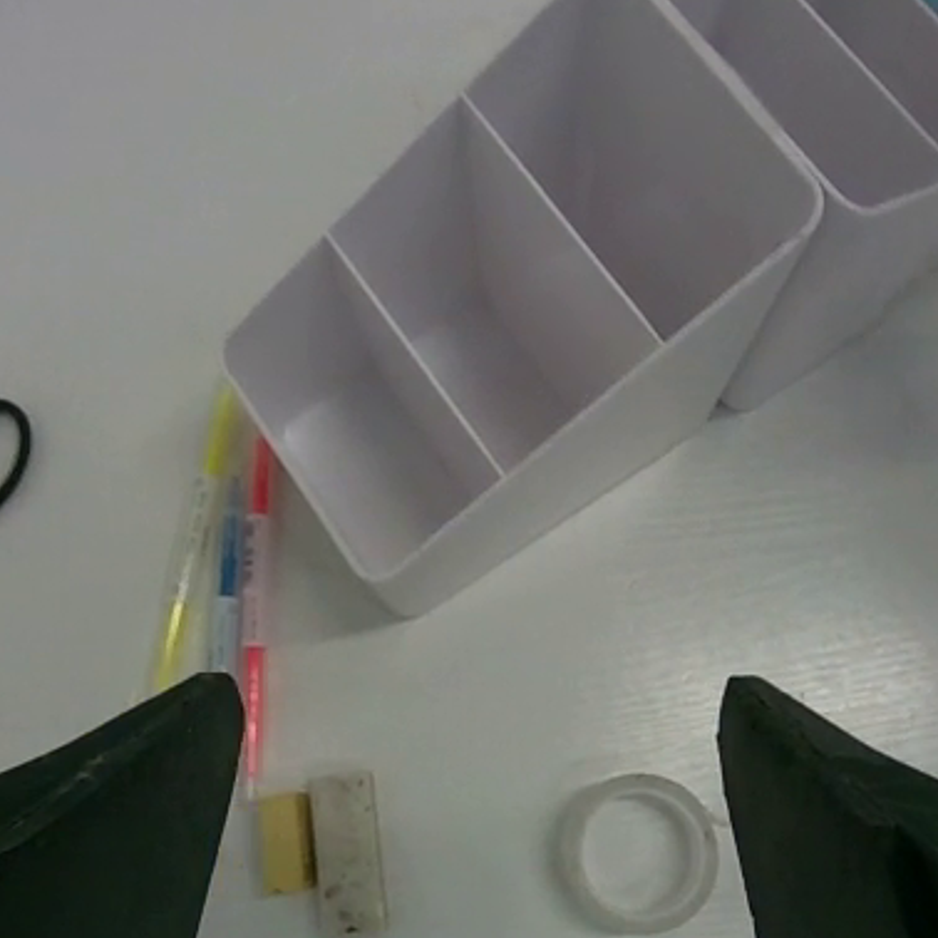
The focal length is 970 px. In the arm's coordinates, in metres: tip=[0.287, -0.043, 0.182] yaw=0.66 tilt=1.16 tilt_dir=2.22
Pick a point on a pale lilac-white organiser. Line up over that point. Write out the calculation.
Pale lilac-white organiser: at (696, 177)
Going straight down, the gripper lands at: (496, 782)
Offset right in the picture ~ 0.058 m
Offset up in the picture ~ 0.154 m
Picture right, in the arm's axes = (cos(yaw), sin(yaw)) = (cos(0.66), sin(0.66)) = (0.790, 0.613)
Picture up, in the arm's axes = (-sin(yaw), cos(yaw)) = (-0.613, 0.790)
Move = offset right * picture right + offset up * picture up = 0.058 * (0.790, 0.613) + 0.154 * (-0.613, 0.790) = (-0.049, 0.157) m
New position = tip + move = (0.287, -0.043) + (-0.049, 0.157) = (0.238, 0.114) m
Distance to move = sqrt((-0.049)**2 + 0.157**2) = 0.164 m
Lined up already (within 0.02 m)? 0.164 >= 0.02, so no
